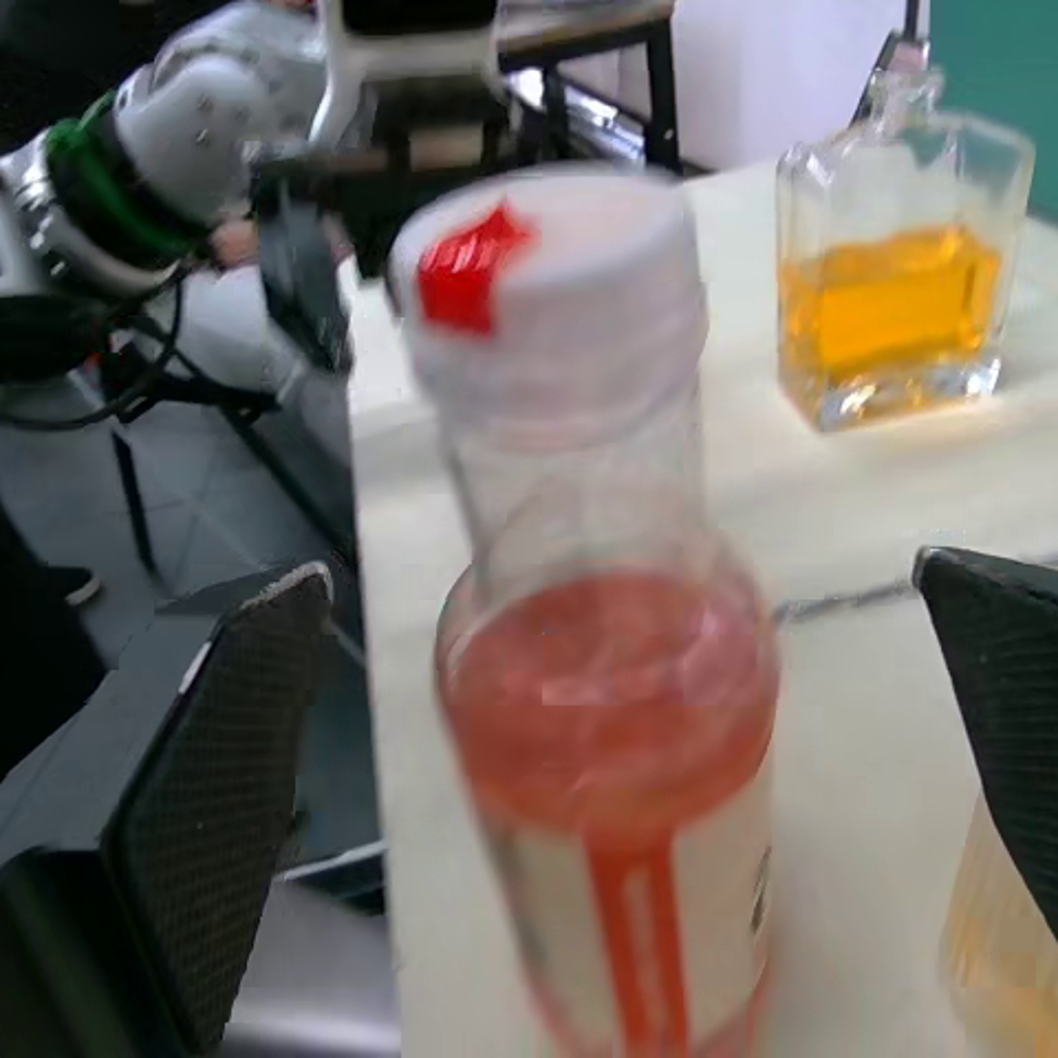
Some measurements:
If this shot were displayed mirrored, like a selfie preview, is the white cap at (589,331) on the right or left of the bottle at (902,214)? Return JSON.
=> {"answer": "right"}
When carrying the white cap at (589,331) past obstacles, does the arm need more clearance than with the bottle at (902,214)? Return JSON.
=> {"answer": "no"}
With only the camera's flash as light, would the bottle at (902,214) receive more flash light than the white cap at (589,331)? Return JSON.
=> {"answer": "no"}
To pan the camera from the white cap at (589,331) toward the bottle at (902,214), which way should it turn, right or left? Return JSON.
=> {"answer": "right"}
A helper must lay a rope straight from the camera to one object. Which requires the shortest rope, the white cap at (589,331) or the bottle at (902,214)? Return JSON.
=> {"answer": "the white cap"}
